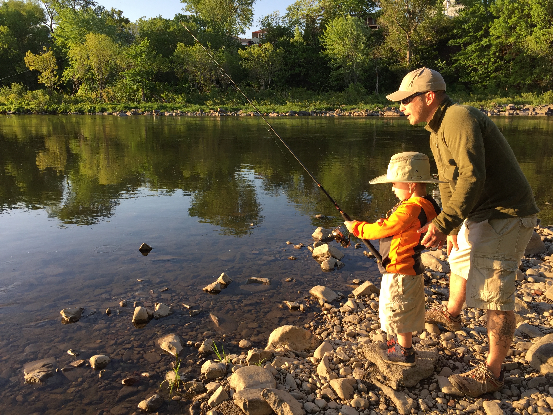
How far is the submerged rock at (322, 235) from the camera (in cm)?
548.4
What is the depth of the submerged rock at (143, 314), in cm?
348.6
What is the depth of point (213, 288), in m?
4.031
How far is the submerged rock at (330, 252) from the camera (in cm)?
480.5
